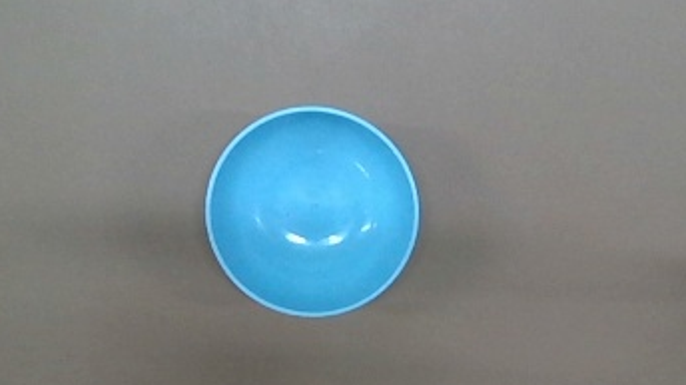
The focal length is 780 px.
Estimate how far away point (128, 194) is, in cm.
53.0
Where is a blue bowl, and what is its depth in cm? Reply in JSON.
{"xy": [310, 194], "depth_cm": 52.0}
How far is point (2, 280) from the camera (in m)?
0.539
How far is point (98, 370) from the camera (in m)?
0.562
